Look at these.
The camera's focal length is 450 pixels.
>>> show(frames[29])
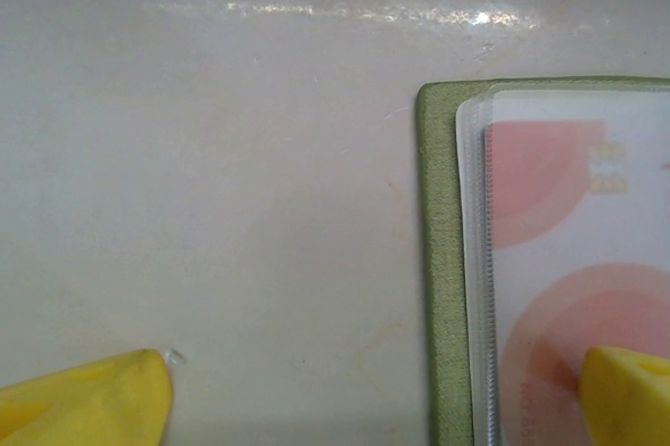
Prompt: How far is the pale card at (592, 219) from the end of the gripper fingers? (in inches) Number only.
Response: 2.3

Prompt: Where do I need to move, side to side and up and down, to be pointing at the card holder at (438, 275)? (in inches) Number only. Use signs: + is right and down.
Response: [0.6, -0.5]

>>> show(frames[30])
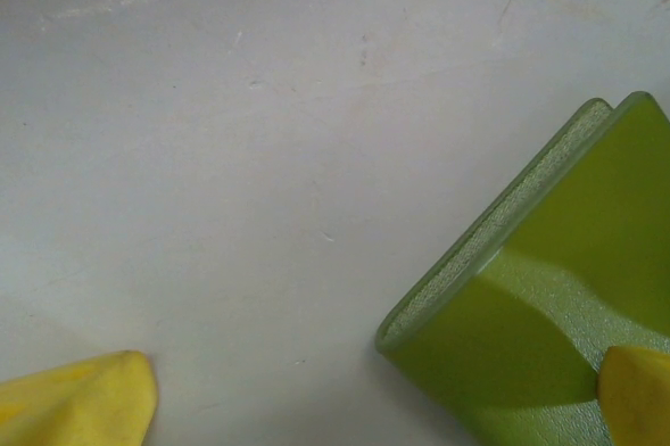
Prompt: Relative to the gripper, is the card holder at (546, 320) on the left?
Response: No

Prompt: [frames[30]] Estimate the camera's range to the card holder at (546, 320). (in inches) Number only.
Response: 3.5

